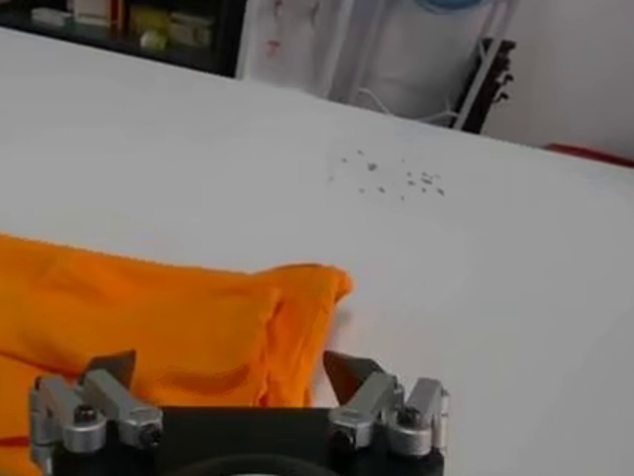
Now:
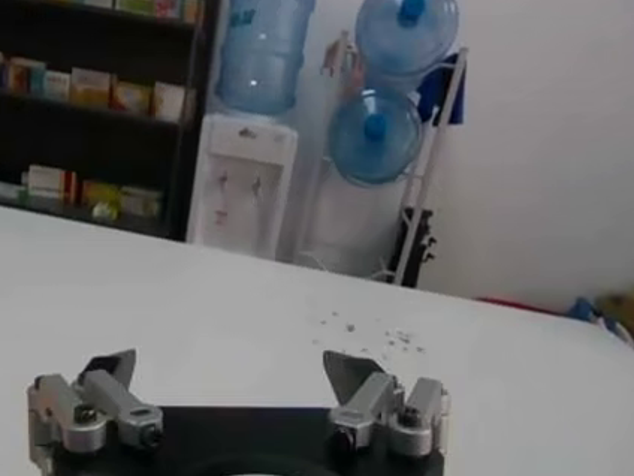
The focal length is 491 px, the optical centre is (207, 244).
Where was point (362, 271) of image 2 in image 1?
[424, 111]
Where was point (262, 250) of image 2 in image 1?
[316, 87]
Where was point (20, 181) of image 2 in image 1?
[65, 7]
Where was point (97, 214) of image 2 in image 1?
[145, 45]
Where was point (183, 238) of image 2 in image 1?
[232, 73]
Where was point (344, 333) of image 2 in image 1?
[366, 172]
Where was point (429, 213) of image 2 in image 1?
[511, 45]
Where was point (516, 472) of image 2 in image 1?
[497, 304]
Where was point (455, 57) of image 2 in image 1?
out of view
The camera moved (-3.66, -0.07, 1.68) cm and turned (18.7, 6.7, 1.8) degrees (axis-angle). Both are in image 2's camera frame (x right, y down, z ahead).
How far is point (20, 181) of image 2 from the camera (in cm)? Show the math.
Match in image 1: (65, 7)
Lens distortion: small
Without the rotation = (65, 7) rotated by (-18.7, -6.7, -1.8) degrees = (12, 183)
Shift in x = 12 - 20 = -8 px, too small to triangulate
Estimated depth ≈ 200.1 cm
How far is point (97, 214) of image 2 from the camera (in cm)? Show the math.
Match in image 1: (145, 45)
Lens distortion: small
Without the rotation = (145, 45) rotated by (-18.7, -6.7, -1.8) degrees = (88, 216)
Shift in x = 88 - 97 = -9 px, too small to triangulate
Estimated depth ≈ 174.1 cm
